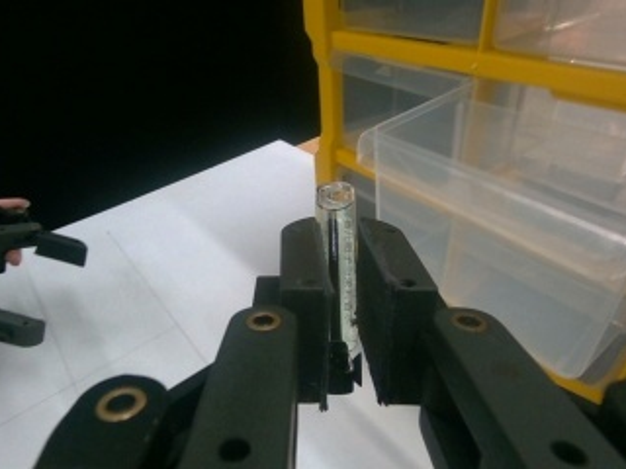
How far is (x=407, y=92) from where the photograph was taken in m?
0.286

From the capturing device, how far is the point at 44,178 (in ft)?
2.103

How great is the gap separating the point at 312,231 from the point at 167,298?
0.346 meters

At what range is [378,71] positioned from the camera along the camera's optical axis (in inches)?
11.22

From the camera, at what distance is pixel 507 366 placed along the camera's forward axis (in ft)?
0.200

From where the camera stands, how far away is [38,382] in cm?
33.5

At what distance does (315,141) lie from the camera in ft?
2.227

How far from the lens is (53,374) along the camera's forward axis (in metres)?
0.340

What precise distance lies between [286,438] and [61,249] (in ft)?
1.209

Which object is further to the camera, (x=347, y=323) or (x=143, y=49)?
(x=143, y=49)

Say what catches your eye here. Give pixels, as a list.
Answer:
- clear glass tube [339, 264]

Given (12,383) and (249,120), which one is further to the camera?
(249,120)

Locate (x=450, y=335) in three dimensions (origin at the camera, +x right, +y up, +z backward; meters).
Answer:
(0.022, -0.016, -0.068)

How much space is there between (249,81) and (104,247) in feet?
1.583

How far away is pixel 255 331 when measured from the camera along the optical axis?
2.68 inches

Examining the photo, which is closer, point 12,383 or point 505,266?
point 505,266

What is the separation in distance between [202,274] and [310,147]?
313 mm

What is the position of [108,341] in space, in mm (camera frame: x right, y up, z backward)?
(-179, -94, -366)
